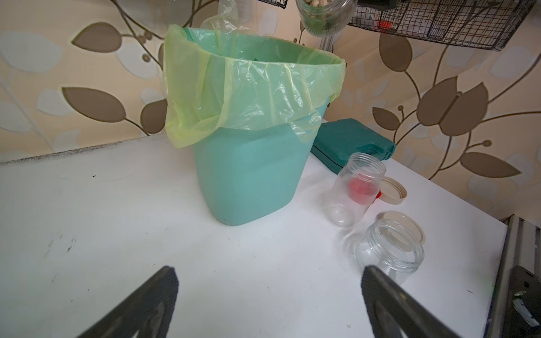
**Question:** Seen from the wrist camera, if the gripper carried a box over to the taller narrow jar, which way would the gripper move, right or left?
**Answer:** right

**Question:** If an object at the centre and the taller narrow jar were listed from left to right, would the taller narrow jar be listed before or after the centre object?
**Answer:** after

